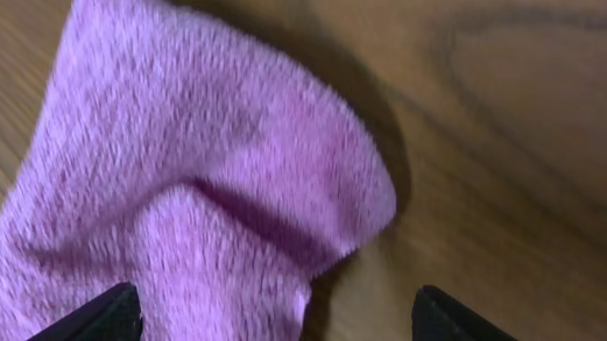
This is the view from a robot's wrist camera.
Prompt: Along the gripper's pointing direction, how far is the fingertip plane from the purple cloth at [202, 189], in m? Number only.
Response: 0.086

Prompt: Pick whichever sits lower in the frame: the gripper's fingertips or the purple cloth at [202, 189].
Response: the gripper's fingertips

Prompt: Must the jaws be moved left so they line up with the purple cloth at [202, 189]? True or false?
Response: true

